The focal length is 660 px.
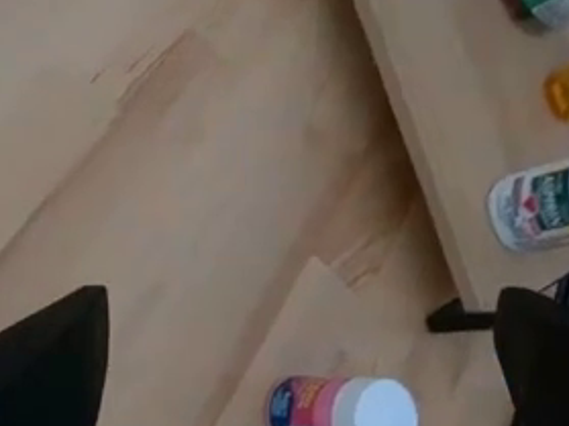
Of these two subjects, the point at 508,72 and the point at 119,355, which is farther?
the point at 508,72

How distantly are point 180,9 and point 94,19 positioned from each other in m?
0.05

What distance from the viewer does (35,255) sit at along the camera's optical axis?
307 mm

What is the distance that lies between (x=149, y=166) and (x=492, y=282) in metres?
0.22

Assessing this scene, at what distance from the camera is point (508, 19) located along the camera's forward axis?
1.566ft

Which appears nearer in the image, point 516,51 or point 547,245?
point 547,245

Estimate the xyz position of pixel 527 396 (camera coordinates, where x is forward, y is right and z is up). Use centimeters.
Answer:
(10.0, 3.6, -2.7)

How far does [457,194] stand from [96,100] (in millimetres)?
221

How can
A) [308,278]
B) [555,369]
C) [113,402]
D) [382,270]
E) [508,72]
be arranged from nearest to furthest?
[555,369]
[113,402]
[308,278]
[382,270]
[508,72]

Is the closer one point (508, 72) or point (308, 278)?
point (308, 278)

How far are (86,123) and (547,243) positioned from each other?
274 mm

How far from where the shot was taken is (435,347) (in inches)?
17.24

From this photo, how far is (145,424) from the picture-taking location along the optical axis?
1.053 ft

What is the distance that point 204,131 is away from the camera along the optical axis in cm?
37.2

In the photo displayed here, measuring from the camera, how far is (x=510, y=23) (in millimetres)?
476

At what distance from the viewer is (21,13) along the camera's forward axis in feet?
1.07

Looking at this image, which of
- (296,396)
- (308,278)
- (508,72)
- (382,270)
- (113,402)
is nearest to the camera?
(113,402)

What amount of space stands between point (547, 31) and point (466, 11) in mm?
88

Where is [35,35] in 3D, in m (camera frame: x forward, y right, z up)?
(0.327, -0.127, 0.090)

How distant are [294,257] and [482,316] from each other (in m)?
0.12

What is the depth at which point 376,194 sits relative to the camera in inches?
17.13

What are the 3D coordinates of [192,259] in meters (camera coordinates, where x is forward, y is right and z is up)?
(0.353, -0.050, -0.025)

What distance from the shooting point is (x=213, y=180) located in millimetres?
369
